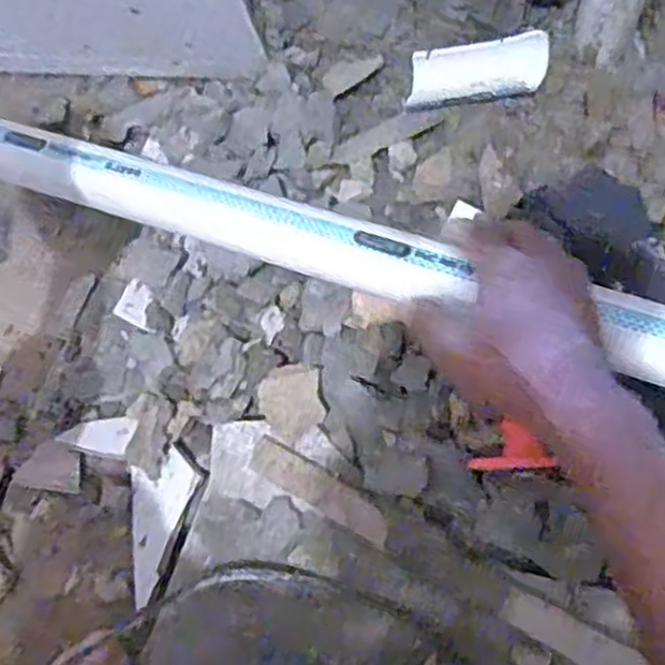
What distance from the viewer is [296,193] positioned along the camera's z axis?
661mm

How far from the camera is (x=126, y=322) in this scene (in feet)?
2.212

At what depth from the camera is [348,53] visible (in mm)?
688

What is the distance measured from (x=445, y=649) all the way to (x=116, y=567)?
26.5cm

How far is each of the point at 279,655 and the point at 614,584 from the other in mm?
243

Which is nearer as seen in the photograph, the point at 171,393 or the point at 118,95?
the point at 171,393

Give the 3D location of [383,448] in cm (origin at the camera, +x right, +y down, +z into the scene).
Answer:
(3.8, 8.4, 57.2)

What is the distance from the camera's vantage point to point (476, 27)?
0.625 metres

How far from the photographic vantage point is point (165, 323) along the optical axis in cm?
65.0

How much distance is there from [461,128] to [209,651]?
0.454 m

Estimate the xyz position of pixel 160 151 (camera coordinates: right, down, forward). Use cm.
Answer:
(-15.0, -16.0, 71.2)

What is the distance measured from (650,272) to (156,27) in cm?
43.7

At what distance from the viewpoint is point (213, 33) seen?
650 mm

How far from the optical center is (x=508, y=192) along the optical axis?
624mm

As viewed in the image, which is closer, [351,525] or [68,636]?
[351,525]

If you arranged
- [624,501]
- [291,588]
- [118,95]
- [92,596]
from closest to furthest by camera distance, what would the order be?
[624,501] < [291,588] < [92,596] < [118,95]

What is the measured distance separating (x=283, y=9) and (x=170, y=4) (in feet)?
0.292

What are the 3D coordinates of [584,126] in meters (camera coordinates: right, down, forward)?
(0.210, -0.171, 0.637)

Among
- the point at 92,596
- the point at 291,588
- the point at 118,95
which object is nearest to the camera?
the point at 291,588

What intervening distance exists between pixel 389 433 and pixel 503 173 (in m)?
0.233

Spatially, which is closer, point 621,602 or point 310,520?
point 621,602

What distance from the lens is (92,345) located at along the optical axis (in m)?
0.686

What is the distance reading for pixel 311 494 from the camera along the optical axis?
1.925 ft
